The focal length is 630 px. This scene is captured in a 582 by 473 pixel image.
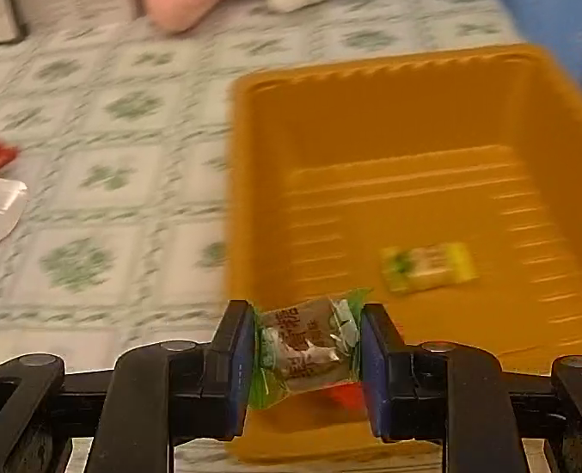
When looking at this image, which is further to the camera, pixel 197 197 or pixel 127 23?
pixel 127 23

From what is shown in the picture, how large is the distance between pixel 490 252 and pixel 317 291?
0.10m

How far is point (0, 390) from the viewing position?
0.279ft

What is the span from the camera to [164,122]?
1.649 feet

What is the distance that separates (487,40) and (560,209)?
232mm

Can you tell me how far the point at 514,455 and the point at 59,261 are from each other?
37.7cm

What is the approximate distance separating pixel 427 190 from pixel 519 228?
67 millimetres

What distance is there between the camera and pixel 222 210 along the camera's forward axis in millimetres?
421

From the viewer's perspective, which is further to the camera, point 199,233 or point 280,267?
point 199,233

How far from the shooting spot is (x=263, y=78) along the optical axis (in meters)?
0.41

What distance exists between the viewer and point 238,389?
10.0 centimetres

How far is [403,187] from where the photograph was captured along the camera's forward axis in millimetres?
420

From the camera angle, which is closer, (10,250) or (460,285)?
(460,285)

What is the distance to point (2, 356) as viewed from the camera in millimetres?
347

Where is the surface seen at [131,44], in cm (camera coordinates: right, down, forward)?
(-16.2, -19.2, 61.9)

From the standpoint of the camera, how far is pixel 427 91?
420mm

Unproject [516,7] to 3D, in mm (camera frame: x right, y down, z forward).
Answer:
(329, -328, 856)
